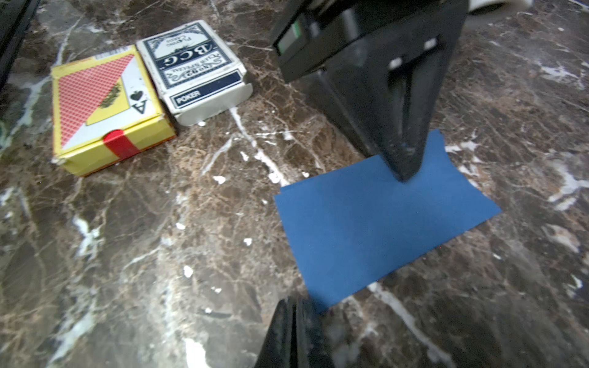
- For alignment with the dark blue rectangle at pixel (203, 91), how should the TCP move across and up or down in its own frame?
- left: 67 mm and up: 80 mm
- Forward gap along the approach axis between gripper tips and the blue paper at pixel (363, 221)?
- 38 mm
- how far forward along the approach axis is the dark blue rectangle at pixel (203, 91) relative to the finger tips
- 105 mm
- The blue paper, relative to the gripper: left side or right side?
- right
